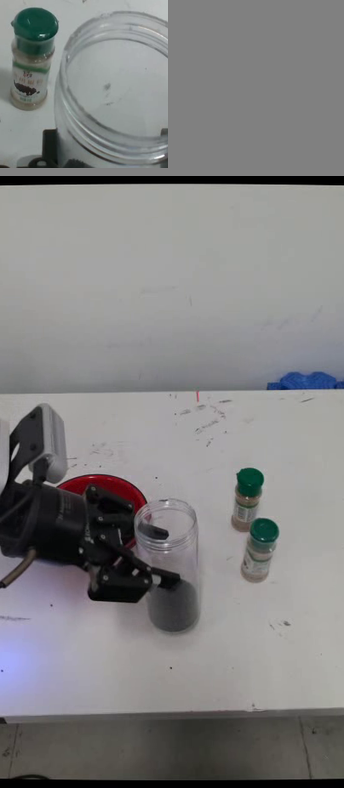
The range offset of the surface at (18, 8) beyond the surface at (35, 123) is 10 cm.
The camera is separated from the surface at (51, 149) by 16 cm.
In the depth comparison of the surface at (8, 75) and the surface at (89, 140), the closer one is the surface at (89, 140).
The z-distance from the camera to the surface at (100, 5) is 48 cm.
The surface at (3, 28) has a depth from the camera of 43 cm.
